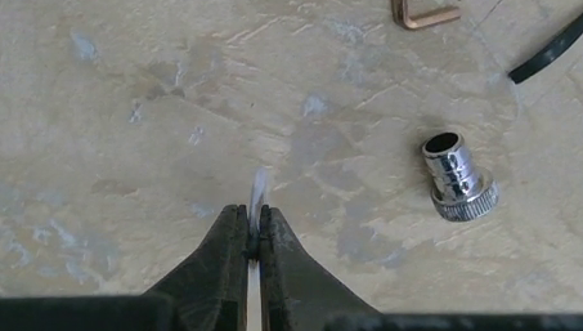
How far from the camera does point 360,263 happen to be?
9.29 inches

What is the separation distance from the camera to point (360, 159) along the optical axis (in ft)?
0.678

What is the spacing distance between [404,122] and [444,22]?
3.8cm

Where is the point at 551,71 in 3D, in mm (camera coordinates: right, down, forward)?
(96, -35, 210)

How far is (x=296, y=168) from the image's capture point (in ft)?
0.658

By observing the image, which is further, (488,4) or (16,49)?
(488,4)

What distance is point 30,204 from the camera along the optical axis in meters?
0.178

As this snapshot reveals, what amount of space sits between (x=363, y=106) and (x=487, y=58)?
4.8cm

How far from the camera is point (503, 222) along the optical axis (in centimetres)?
24.7

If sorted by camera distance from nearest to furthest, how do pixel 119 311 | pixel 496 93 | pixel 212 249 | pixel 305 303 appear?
1. pixel 119 311
2. pixel 305 303
3. pixel 212 249
4. pixel 496 93

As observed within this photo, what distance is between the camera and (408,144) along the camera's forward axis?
8.25 inches

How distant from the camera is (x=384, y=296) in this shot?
0.251m

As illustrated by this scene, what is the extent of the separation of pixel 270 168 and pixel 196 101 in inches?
1.50

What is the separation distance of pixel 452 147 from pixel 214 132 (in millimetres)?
83

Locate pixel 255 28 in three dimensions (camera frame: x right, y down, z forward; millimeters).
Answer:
(-11, -42, 168)

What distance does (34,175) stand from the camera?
0.173 meters

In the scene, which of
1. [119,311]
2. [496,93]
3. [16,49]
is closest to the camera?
[119,311]

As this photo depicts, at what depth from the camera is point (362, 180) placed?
213 millimetres

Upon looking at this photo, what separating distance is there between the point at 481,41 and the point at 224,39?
3.56 inches

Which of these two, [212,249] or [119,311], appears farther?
[212,249]

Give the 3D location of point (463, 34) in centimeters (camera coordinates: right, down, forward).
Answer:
(5.8, -4.5, 19.0)

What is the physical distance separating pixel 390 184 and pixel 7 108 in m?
0.137

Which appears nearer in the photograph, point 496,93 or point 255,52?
point 255,52
